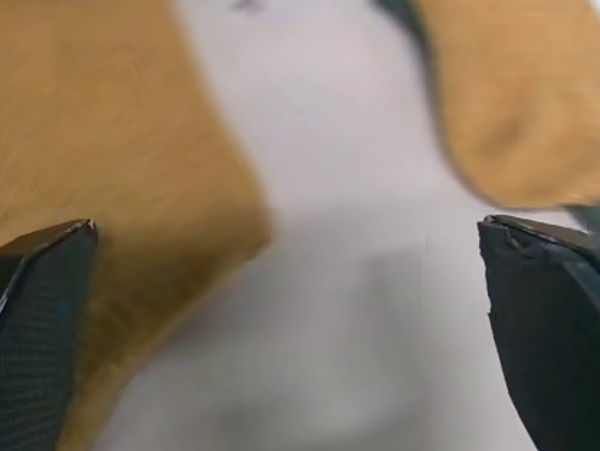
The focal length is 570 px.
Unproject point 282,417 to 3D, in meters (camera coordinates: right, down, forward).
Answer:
(-0.004, 0.038, 0.117)

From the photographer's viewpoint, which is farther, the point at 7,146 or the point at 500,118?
the point at 500,118

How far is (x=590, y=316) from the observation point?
7.2 cm

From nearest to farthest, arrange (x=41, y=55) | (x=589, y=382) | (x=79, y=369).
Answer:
(x=589, y=382) → (x=79, y=369) → (x=41, y=55)

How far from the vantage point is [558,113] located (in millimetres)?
190

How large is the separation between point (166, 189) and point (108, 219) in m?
0.01

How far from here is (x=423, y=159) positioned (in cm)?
17.8

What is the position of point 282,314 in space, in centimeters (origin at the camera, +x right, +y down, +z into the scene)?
(-0.4, 1.9, 12.6)

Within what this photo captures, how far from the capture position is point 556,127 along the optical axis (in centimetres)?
18.8

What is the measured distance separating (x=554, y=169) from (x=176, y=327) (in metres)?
0.13

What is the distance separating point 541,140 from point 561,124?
0.034ft

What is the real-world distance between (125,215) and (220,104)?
0.154ft

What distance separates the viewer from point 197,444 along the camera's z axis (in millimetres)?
106

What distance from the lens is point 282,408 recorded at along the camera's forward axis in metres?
0.12

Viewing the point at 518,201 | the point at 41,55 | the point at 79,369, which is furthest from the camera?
the point at 518,201

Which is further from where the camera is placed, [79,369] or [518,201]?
[518,201]

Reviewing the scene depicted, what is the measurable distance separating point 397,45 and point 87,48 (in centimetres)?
11.6

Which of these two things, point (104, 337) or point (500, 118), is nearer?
point (104, 337)

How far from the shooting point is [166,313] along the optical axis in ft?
0.36

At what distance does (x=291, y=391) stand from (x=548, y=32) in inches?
6.17

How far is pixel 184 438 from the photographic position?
0.10 meters

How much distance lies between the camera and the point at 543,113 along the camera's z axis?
18.8 centimetres

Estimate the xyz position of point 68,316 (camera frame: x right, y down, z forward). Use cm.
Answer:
(-3.5, 1.4, 8.3)
